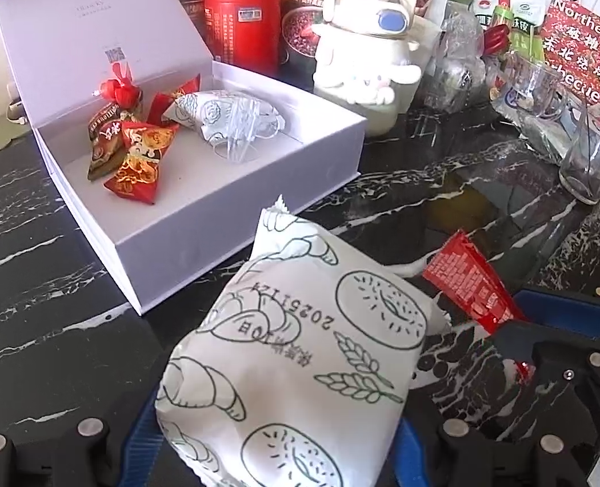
Q1. Compared with the white bread packet at [286, 365], is the white printed packet at [223, 117] farther from the camera? True or false?
A1. True

Q2. Compared with the spot at pixel [111, 214], is the spot at pixel [437, 427] farther from the camera? True or false?
A2. False

Q3. Compared with the spot at pixel [43, 357], is the spot at pixel [502, 319] farther from the camera? True or false?
A3. False

